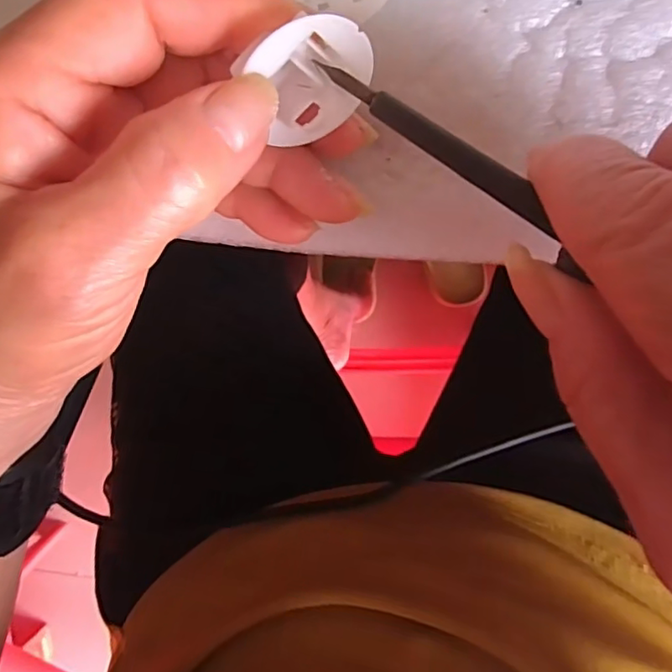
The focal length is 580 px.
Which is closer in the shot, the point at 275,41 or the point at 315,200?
the point at 275,41

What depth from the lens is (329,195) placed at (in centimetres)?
14.7

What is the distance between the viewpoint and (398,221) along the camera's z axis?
173mm

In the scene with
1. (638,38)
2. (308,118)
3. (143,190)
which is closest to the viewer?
(143,190)

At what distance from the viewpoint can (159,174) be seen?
0.337 feet

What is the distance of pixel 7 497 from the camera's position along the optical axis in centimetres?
16.6

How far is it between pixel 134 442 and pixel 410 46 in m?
0.328

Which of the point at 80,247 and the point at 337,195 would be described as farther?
the point at 337,195

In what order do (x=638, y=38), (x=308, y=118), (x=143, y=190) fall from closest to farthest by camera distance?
1. (x=143, y=190)
2. (x=308, y=118)
3. (x=638, y=38)

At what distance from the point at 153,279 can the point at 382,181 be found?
26.6 cm

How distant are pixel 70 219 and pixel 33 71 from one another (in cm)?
3.1

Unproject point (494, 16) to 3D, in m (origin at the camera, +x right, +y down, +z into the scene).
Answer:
(0.044, -0.091, 0.159)

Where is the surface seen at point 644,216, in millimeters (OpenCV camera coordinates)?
(48, -20, 97)

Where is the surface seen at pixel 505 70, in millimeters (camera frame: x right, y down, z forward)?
(47, -75, 161)

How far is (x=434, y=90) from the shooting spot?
0.159 meters

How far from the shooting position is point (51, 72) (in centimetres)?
10.4

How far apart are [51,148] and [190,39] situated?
3.8 centimetres

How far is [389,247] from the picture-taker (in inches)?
6.92

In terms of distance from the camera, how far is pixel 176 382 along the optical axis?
0.403 meters

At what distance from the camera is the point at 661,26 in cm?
15.7

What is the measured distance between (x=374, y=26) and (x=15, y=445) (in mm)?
154
